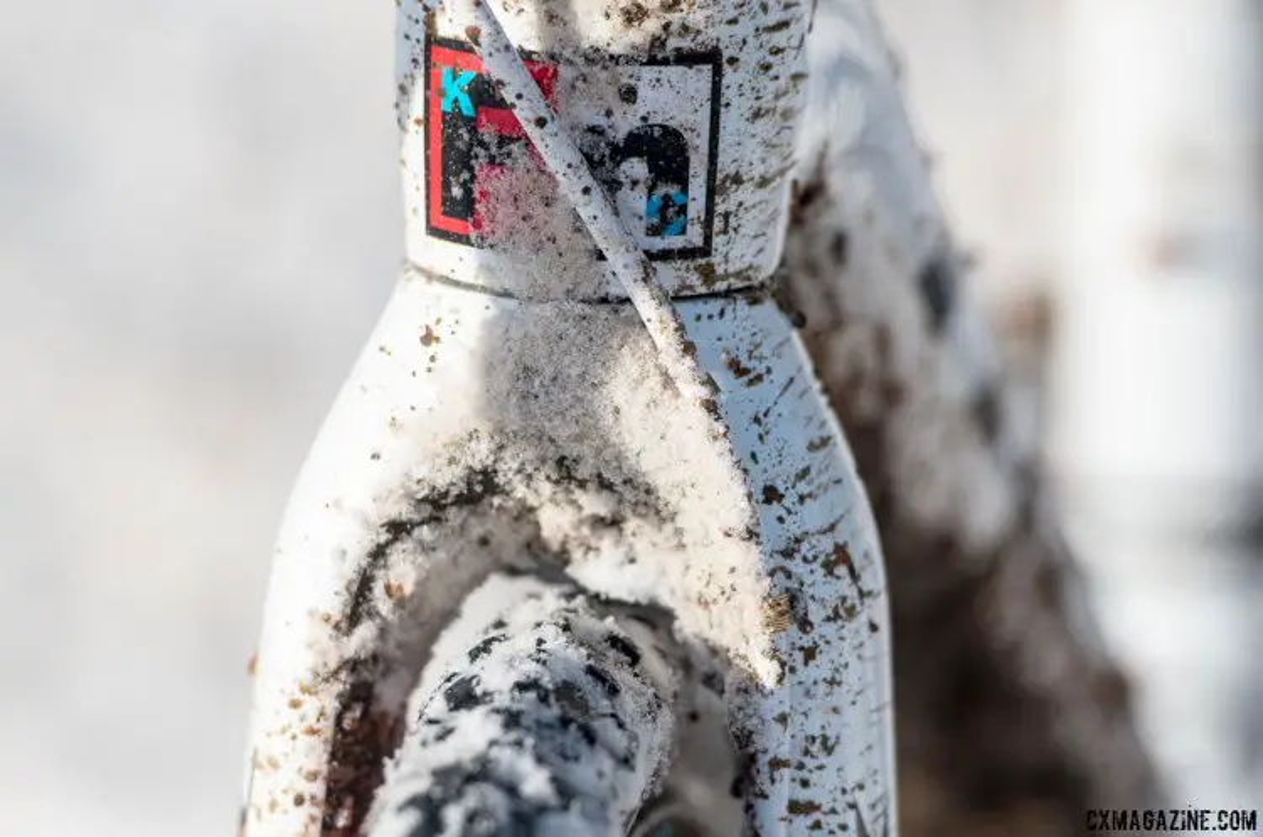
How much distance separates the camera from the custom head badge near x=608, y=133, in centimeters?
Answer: 31.0
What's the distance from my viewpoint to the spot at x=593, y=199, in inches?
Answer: 12.0
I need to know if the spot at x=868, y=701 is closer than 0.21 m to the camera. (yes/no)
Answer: No.
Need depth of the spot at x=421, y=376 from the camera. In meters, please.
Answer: 0.323
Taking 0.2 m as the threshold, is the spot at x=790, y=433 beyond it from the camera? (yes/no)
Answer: Yes.
